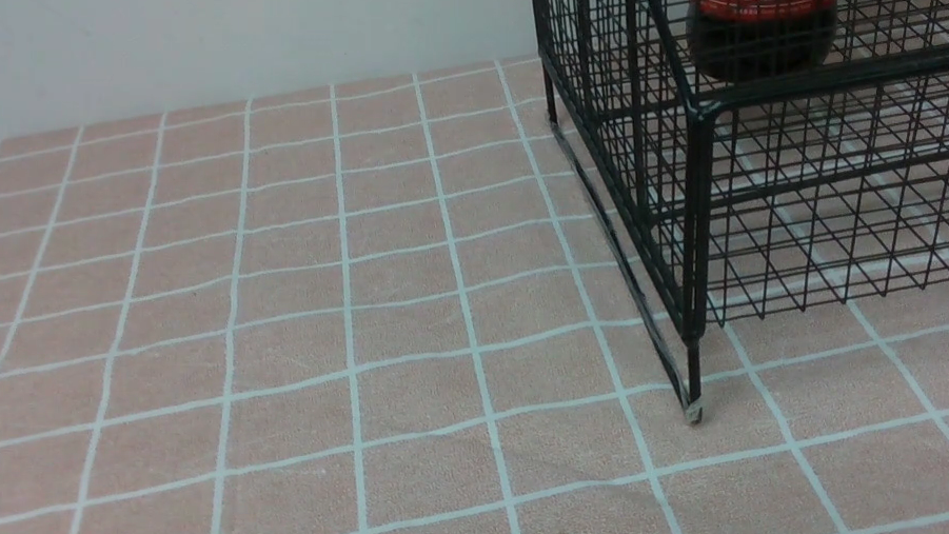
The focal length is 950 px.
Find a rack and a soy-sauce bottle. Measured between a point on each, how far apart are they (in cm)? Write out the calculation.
Rack: at (945, 118), depth: about 45.2 cm
Soy-sauce bottle: at (763, 23), depth: about 41.4 cm
Difference across the image: about 10.1 cm
Depth difference = 45.2 - 41.4 = 3.8 cm
Total distance = sqrt(difference across the image^2 + depth difference^2) = sqrt(10.1^2 + 3.8^2) = 10.8 cm
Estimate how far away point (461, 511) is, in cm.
31.2
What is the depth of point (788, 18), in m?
0.414
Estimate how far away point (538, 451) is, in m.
0.328
